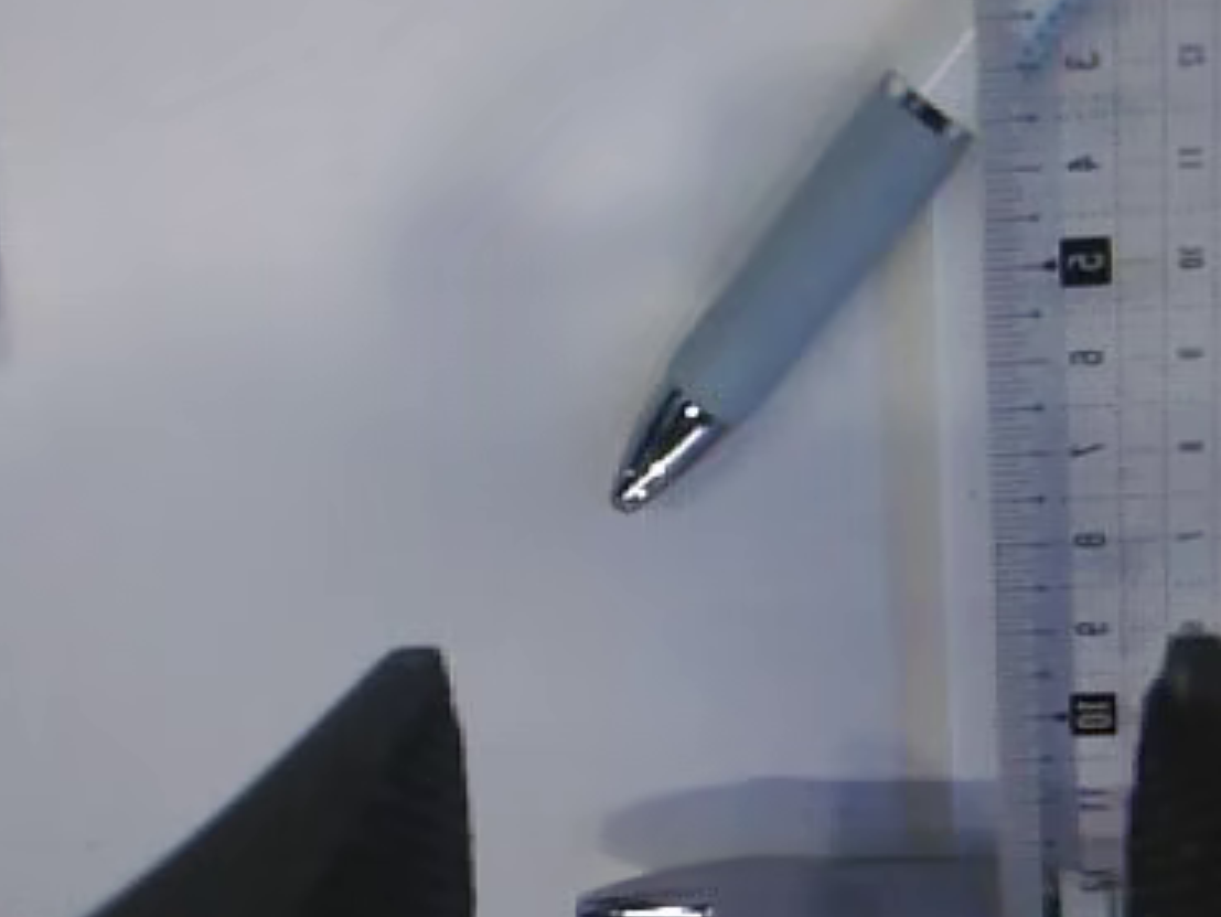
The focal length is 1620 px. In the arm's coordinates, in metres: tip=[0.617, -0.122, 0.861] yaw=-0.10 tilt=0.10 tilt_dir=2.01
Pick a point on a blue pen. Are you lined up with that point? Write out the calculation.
Blue pen: at (822, 263)
Going straight down, the gripper lands at: (811, 384)
Gap right in the picture ~ 0.001 m
Gap up in the picture ~ 0.017 m
Picture right, in the arm's axes = (cos(yaw), sin(yaw)) = (cos(-0.10), sin(-0.10)) = (0.995, -0.100)
Picture up, in the arm's axes = (-sin(yaw), cos(yaw)) = (0.100, 0.995)
Move = gap right * picture right + gap up * picture up = 0.001 * (0.995, -0.100) + 0.017 * (0.100, 0.995) = (0.003, 0.017) m
New position = tip + move = (0.617, -0.122) + (0.003, 0.017) = (0.620, -0.105) m
Length of the move = sqrt(0.003**2 + 0.017**2) = 0.017 m
Lined up (within 0.02 m)? 0.017 < 0.02, so yes
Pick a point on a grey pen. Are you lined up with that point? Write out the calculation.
Grey pen: at (855, 908)
Going straight down, the gripper lands at: (811, 384)
Gap right in the picture ~ 0.006 m
Gap up in the picture ~ -0.059 m
Picture right, in the arm's axes = (cos(yaw), sin(yaw)) = (cos(-0.10), sin(-0.10)) = (0.995, -0.100)
Picture up, in the arm's axes = (-sin(yaw), cos(yaw)) = (0.100, 0.995)
Move = gap right * picture right + gap up * picture up = 0.006 * (0.995, -0.100) + (-0.059) * (0.100, 0.995) = (0.000, -0.059) m
New position = tip + move = (0.617, -0.122) + (0.000, -0.059) = (0.617, -0.181) m
Length of the move = sqrt(0.000**2 + (-0.059)**2) = 0.059 m
Lined up (within 0.02 m)? 0.059 >= 0.02, so no
